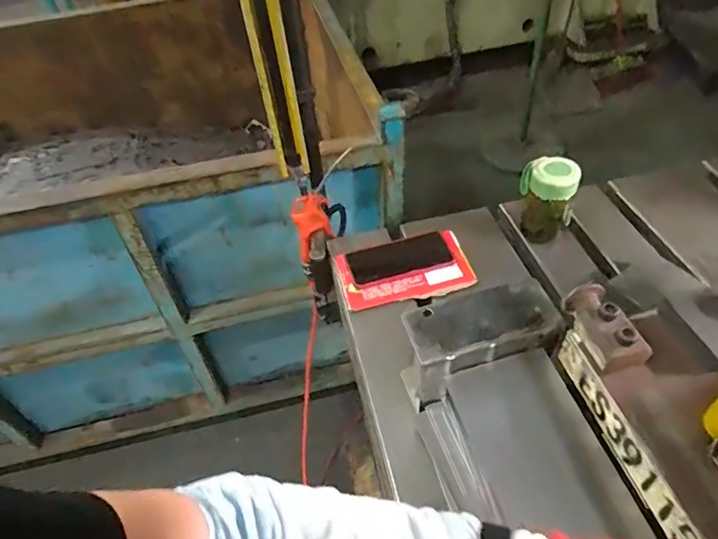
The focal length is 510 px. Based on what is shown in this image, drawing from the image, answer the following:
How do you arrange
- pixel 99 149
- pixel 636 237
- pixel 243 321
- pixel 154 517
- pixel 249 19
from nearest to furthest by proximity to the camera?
1. pixel 154 517
2. pixel 249 19
3. pixel 636 237
4. pixel 243 321
5. pixel 99 149

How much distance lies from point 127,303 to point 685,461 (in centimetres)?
115.6

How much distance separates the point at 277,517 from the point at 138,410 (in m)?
1.448

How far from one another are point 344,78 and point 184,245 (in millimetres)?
737

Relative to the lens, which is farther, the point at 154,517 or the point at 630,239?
the point at 630,239

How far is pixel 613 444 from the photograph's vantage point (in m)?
0.511

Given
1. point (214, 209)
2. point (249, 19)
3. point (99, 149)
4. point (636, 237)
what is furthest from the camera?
point (99, 149)

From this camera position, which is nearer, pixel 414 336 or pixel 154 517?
pixel 154 517

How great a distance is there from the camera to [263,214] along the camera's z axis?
3.805 feet

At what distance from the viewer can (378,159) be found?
1.081 meters

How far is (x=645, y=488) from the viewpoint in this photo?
1.529 feet

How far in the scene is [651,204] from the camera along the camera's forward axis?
2.789 feet

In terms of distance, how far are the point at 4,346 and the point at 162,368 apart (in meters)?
0.404

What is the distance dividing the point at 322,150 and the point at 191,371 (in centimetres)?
84.9

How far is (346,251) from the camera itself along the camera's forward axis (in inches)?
33.87

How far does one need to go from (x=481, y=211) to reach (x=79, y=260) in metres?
0.864

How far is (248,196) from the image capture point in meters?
1.101

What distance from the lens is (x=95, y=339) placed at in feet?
4.211

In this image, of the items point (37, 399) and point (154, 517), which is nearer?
point (154, 517)

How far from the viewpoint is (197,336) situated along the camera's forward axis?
4.444 feet

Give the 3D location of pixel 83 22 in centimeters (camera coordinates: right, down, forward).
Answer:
(-93.7, -83.8, 169.6)

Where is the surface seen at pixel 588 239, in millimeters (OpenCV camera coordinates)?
(352, -47, 794)

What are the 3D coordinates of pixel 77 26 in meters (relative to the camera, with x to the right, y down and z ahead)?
(-0.980, -0.843, 1.731)
